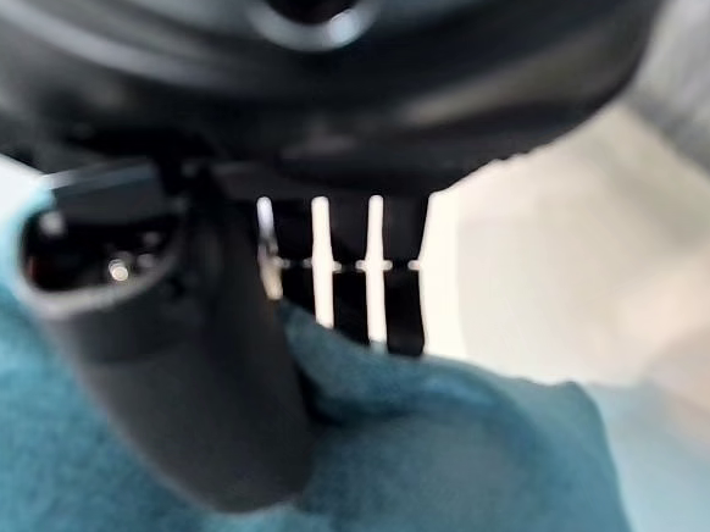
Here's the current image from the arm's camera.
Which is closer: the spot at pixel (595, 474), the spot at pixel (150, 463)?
spot at pixel (150, 463)
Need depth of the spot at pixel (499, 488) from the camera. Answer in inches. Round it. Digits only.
4
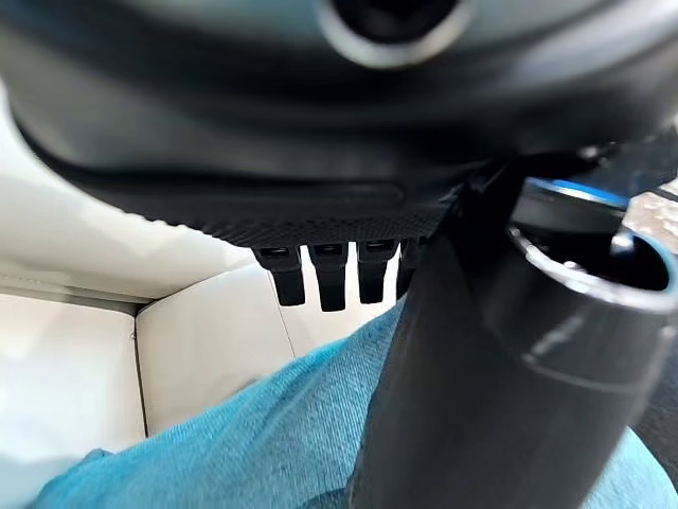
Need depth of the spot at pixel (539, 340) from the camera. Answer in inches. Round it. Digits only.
2
